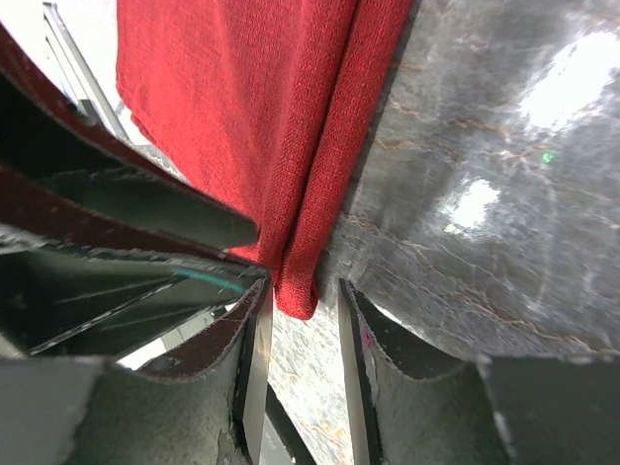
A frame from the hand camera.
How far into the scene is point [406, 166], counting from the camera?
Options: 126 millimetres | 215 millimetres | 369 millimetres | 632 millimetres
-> 126 millimetres
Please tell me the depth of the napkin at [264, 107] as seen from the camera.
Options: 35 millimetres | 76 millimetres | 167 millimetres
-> 167 millimetres
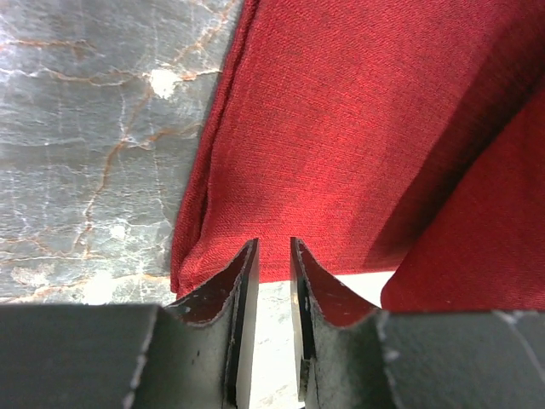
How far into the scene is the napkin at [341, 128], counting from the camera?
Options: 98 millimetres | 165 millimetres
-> 165 millimetres
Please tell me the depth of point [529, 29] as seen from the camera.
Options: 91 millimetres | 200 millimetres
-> 200 millimetres
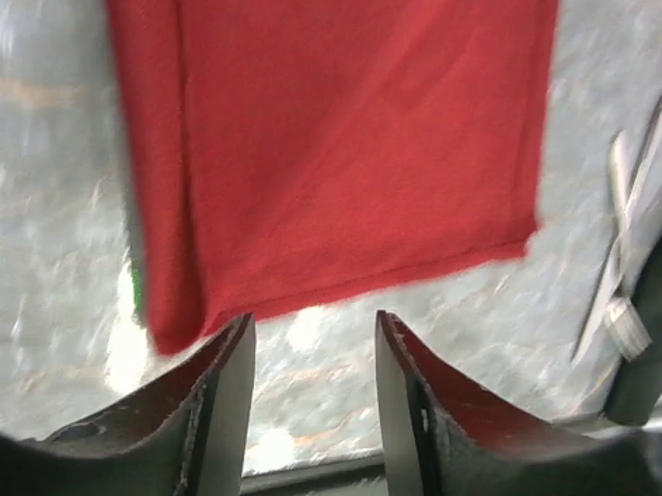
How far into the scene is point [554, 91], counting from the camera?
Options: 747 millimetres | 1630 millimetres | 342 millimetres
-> 342 millimetres
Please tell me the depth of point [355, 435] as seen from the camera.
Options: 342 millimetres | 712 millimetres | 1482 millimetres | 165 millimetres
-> 342 millimetres
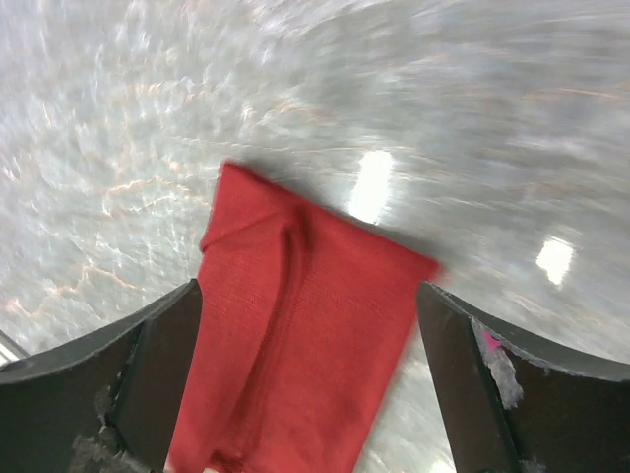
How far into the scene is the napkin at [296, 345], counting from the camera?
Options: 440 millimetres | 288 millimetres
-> 288 millimetres
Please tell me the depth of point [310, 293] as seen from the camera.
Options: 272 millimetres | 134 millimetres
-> 272 millimetres
